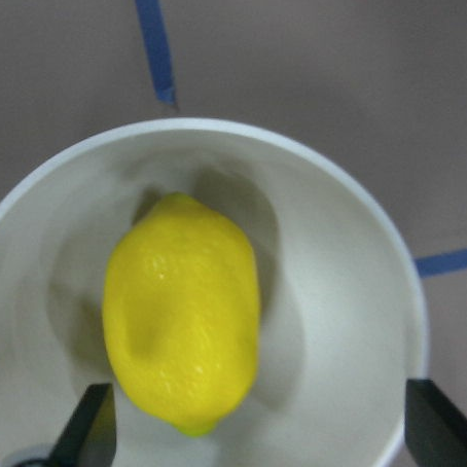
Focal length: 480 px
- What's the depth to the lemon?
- 6 inches.
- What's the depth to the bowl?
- 8 inches.
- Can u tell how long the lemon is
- 3 inches.
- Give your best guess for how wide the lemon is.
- 2 inches.
